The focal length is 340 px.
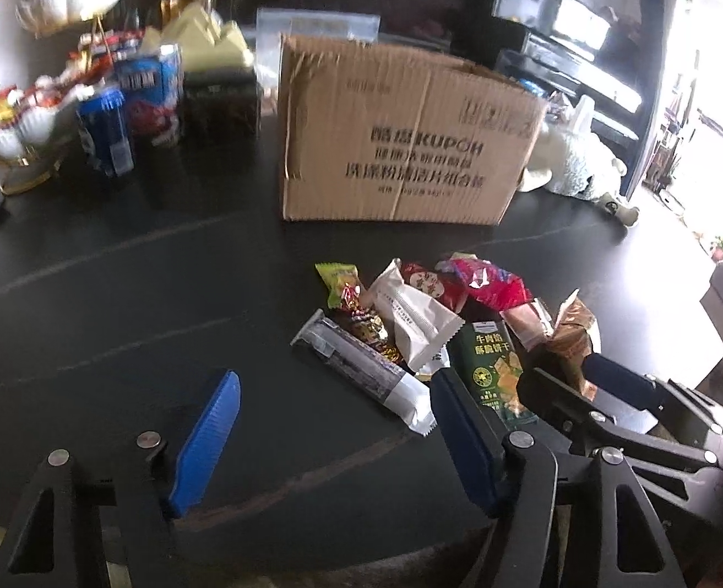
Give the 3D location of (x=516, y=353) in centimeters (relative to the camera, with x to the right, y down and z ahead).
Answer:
(12.2, 4.6, 24.2)

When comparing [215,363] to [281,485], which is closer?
[281,485]

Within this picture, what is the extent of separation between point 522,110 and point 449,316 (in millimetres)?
185

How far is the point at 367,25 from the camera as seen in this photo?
1.404 ft

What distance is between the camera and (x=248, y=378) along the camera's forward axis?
194 mm

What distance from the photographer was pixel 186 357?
0.634ft

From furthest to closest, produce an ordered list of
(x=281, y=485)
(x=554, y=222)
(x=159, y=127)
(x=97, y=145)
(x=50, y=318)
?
1. (x=554, y=222)
2. (x=159, y=127)
3. (x=97, y=145)
4. (x=50, y=318)
5. (x=281, y=485)

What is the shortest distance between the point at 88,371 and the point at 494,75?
1.534ft

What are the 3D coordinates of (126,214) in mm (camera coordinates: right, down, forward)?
(-230, -78, 268)

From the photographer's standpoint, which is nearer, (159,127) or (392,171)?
(392,171)

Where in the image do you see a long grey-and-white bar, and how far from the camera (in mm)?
[367, 371], 197 mm

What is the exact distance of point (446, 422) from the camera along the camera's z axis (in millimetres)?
100

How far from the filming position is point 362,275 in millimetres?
269

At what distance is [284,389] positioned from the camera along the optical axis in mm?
195

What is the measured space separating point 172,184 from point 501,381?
36.0 cm

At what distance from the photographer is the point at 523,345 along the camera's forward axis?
0.791ft

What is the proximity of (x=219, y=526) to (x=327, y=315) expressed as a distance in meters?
0.15

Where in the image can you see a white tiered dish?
(11, 135)

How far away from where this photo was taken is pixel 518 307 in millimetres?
263
